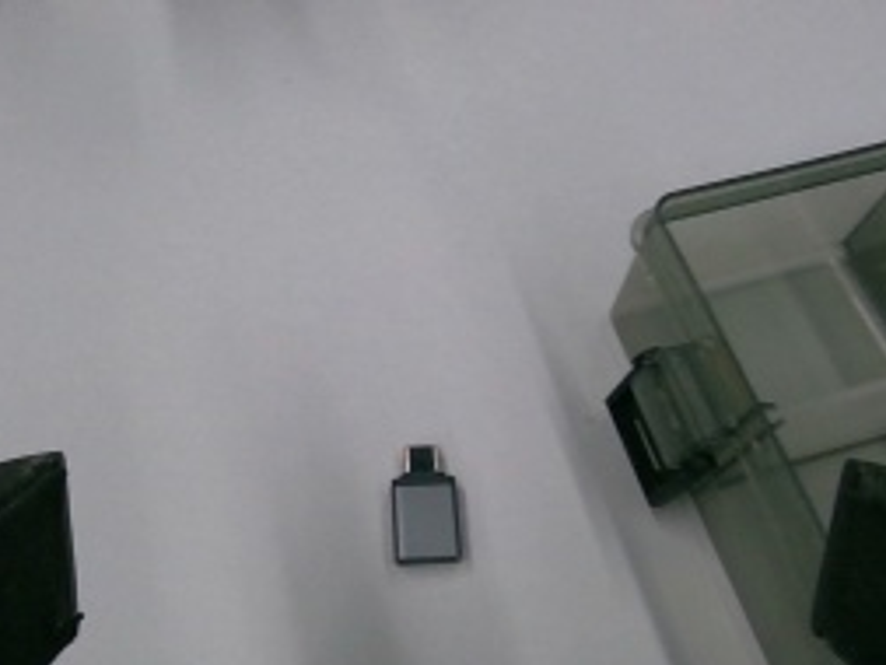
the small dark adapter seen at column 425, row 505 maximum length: 2.6 centimeters.
